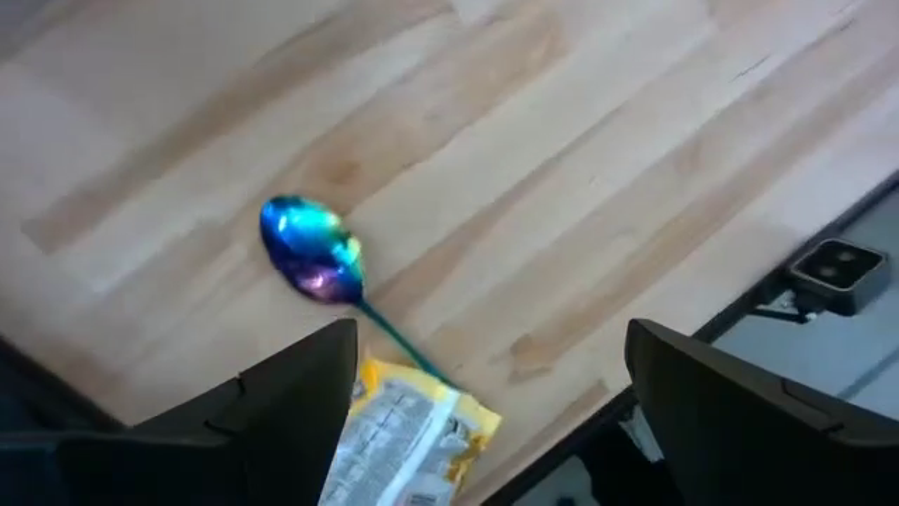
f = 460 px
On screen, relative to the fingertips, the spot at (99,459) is lower.
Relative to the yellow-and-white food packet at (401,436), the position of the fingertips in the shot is higher.
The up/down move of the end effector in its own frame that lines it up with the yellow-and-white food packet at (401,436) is 0.132 m down.
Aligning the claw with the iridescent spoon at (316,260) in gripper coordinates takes 0.082 m left and 0.028 m down.
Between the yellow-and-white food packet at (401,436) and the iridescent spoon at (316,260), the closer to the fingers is the iridescent spoon.
